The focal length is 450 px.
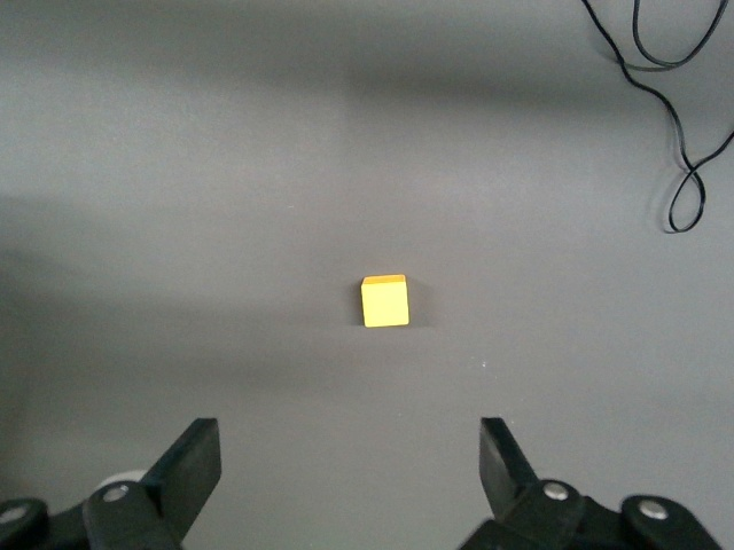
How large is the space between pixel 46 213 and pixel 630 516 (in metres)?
0.658

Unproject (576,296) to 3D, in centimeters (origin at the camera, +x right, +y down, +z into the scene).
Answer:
(25.1, 2.4, 53.8)

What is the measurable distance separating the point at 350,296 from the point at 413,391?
0.481 feet

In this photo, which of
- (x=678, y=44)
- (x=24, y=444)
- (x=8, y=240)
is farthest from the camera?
(x=24, y=444)

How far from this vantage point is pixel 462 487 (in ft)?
1.918

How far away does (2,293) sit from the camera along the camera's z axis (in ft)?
1.858

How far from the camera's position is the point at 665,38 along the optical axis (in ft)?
1.604

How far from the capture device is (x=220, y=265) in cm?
54.9

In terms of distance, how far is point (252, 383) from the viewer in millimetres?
572

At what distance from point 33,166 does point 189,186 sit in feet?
0.642

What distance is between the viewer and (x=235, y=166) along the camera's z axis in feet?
1.736

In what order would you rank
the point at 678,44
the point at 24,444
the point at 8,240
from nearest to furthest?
the point at 678,44 < the point at 8,240 < the point at 24,444

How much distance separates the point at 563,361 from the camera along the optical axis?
1.810 feet

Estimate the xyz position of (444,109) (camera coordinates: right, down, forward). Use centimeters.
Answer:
(8.6, -19.3, 51.0)

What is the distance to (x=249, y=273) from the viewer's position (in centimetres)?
54.9

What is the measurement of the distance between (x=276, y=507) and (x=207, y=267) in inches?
13.30

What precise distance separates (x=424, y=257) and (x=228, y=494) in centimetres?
41.6

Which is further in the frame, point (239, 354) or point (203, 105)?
point (239, 354)

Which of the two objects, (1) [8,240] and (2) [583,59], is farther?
(1) [8,240]

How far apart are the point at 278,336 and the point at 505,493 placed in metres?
0.468

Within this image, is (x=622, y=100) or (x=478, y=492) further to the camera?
(x=478, y=492)

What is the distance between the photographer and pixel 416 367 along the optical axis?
560 millimetres

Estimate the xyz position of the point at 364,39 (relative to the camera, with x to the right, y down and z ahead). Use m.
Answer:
(-0.007, -0.270, 0.501)
